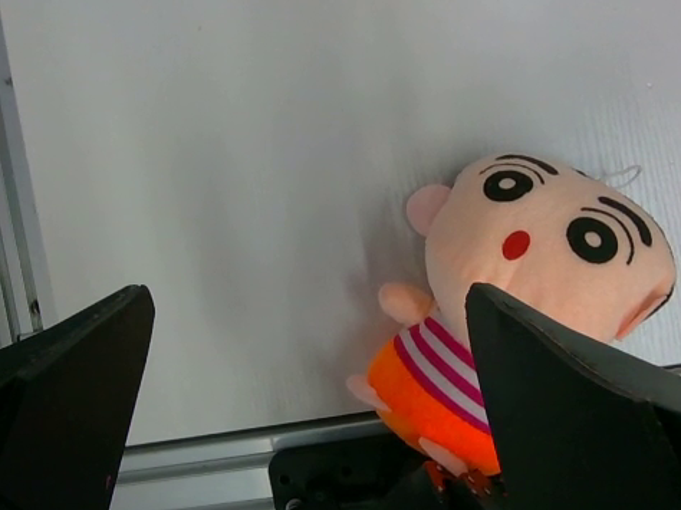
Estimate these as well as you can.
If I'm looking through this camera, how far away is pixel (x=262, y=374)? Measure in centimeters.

around 36.6 cm

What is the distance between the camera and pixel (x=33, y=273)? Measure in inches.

around 15.2 in

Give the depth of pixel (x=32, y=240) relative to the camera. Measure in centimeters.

around 38.1 cm

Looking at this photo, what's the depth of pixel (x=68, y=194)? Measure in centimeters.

around 36.4 cm

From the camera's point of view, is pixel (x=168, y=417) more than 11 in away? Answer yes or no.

yes

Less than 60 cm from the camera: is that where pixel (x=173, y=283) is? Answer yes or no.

yes

